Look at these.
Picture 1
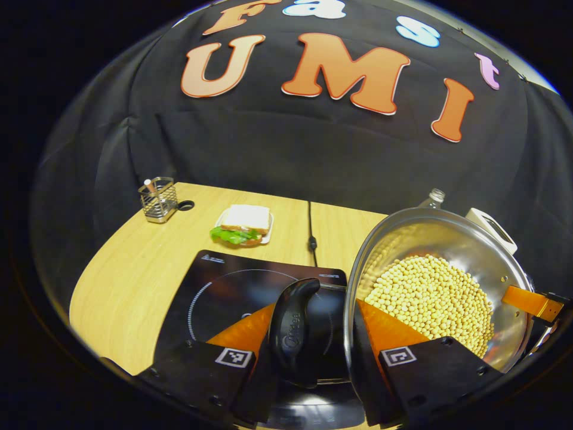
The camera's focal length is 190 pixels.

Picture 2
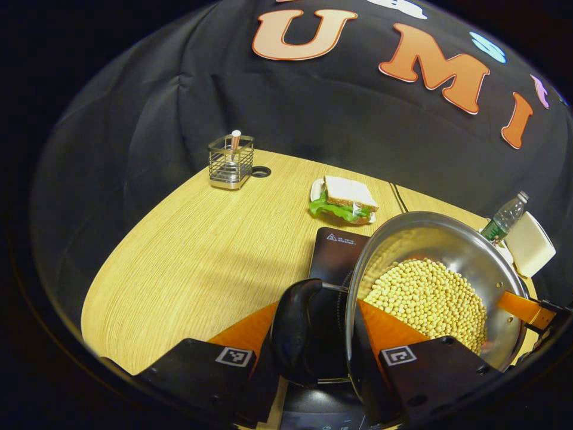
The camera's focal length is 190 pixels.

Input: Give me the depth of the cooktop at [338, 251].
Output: roughly 236 mm
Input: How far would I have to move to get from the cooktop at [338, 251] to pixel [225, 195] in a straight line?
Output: roughly 261 mm
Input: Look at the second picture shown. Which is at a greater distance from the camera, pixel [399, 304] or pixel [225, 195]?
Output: pixel [225, 195]
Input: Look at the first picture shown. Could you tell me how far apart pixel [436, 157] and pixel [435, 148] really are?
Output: roughly 44 mm
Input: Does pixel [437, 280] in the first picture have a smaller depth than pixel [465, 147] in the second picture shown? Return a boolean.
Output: true
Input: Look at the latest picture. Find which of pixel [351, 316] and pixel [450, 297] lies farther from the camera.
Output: pixel [450, 297]
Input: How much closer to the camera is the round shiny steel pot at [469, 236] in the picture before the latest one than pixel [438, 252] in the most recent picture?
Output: 31 mm
